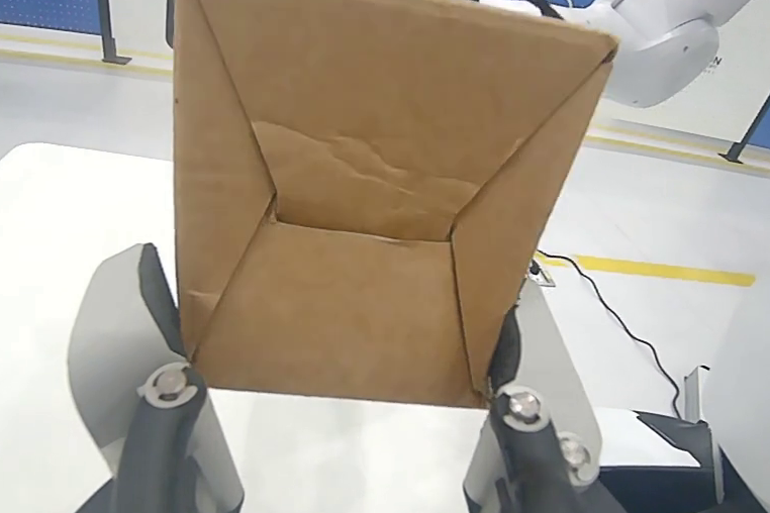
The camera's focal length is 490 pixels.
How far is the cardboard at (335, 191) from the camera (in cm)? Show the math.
Physical size ≈ 7.7 cm
Edge pixels: (175, 164), (542, 226)
Size in pixels = √((542 - 175)² + (226 - 164)²) = 372 px
Depth = focal length × physical size / size in pixels = 490 × 7.7 / 372 = 10.1 cm
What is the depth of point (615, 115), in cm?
341.9
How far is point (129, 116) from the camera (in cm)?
229.4
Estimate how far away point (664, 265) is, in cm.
203.0
